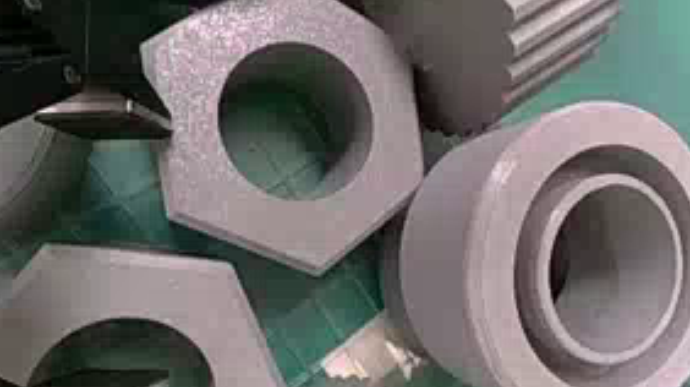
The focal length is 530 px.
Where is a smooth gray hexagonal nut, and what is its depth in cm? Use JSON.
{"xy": [277, 35], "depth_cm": 16.4}
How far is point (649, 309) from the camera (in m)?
0.174
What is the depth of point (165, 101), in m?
0.152
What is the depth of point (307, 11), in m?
0.167
